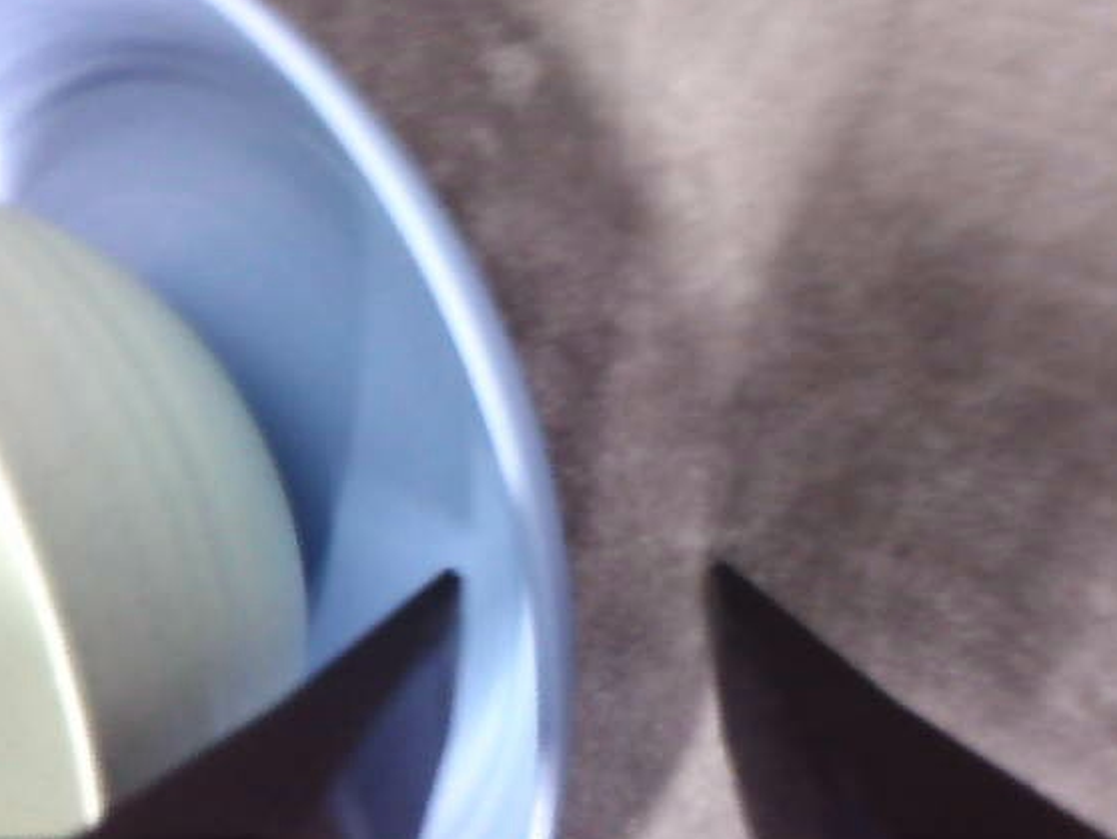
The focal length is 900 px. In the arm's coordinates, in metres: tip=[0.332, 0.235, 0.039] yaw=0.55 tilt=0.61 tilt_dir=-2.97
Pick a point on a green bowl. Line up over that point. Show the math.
Green bowl: pixel (89, 567)
Going straight down, the gripper lands at: (589, 598)
Offset right in the image ≈ -0.027 m
Offset up in the image ≈ 0.014 m
Image right, in the arm's axes = (cos(yaw), sin(yaw)) = (cos(0.55), sin(0.55)) = (0.853, 0.523)
Image up, in the arm's axes = (-sin(yaw), cos(yaw)) = (-0.523, 0.853)
Move = offset right * image right + offset up * image up = -0.027 * (0.853, 0.523) + 0.014 * (-0.523, 0.853) = (-0.030, -0.002) m
New position = tip + move = (0.332, 0.235) + (-0.030, -0.002) = (0.302, 0.233) m
Length of the move = sqrt((-0.030)^2 + (-0.002)^2) = 0.030 m
Lined up before the move (within 0.02 m)? 0.030 >= 0.02, so no
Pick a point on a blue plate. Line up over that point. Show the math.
Blue plate: pixel (389, 347)
Going straight down, the gripper lands at: (589, 598)
Offset right in the image ≈ -0.029 m
Offset up in the image ≈ 0.033 m
Image right, in the arm's axes = (cos(yaw), sin(yaw)) = (cos(0.55), sin(0.55)) = (0.853, 0.523)
Image up, in the arm's axes = (-sin(yaw), cos(yaw)) = (-0.523, 0.853)
Move = offset right * image right + offset up * image up = -0.029 * (0.853, 0.523) + 0.033 * (-0.523, 0.853) = (-0.042, 0.013) m
New position = tip + move = (0.332, 0.235) + (-0.042, 0.013) = (0.290, 0.248) m
Length of the move = sqrt((-0.042)^2 + 0.013^2) = 0.044 m
Lined up before the move (within 0.02 m)? 0.044 >= 0.02, so no
